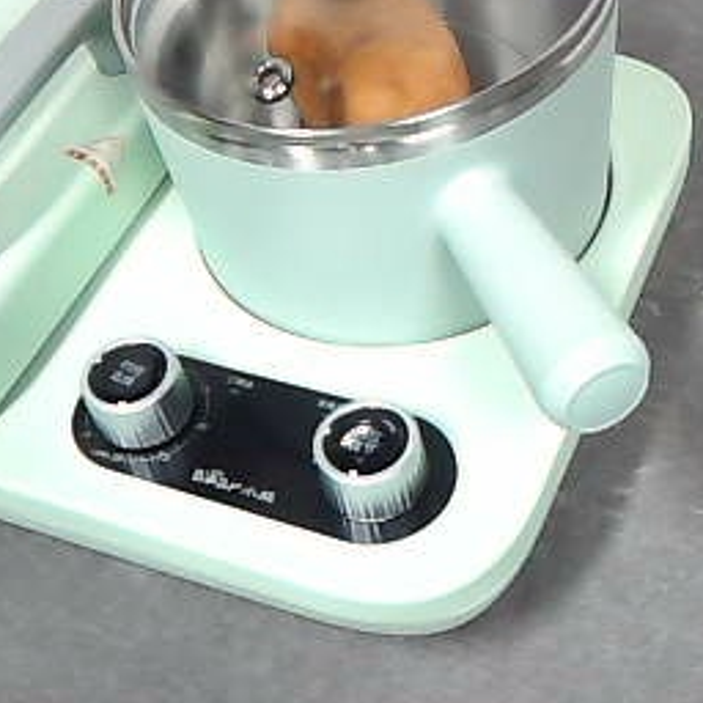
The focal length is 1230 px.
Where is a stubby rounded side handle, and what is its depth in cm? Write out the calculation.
Position in the image: (578, 352)
Opposite edges: (497, 330), (578, 269)
Apparent size = sqrt((578 - 497)^2 + (330 - 269)^2) = 101 px
True size: about 2.7 cm
Depth = focal length * true size / apparent size = 1230 * 2.7 / 101 = 32.9 cm
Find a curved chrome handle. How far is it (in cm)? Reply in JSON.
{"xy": [67, 17], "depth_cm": 42.9}
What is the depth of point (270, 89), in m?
0.353
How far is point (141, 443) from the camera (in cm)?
40.2
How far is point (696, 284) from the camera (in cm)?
48.2
